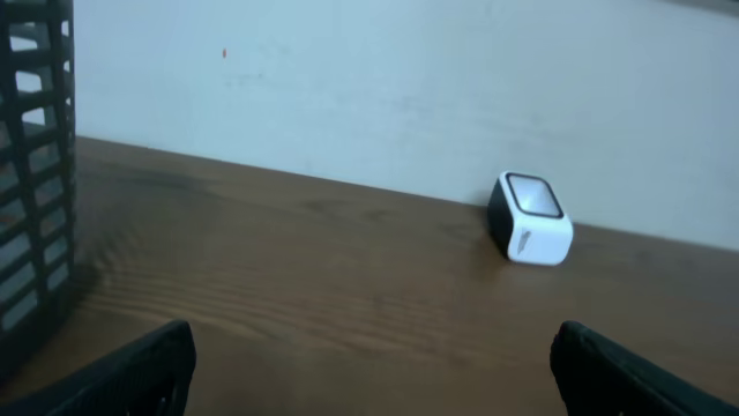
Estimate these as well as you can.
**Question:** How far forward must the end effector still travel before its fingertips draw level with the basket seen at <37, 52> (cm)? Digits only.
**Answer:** 15.9

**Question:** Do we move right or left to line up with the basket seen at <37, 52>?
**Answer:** left

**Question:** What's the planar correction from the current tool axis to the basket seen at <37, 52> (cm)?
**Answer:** left: 19.1, up: 5.9

